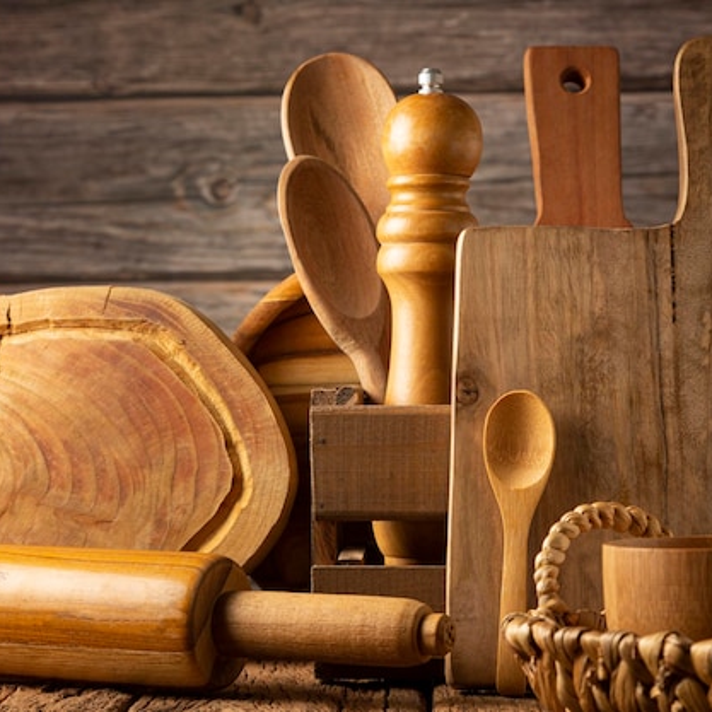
Operator: Quick question, how long is the wooden spoon at <516, 497>? Report lengths in centimetres.
Robot: 16.5 cm.
Operator: Quick question, how long is the wooden pepper grinder? Report lengths in centimetres.
Robot: 29.1 cm.
Operator: Estimate how far the wooden kitchen utensil at <642, 345> lies from the wooden crate at <373, 494> in the physical scene. Report lengths in centimetres.
Robot: 17.3 cm.
Operator: What's the range from the camera to the wooden crate? Report lengths in centimetres.
Robot: 114.6 cm.
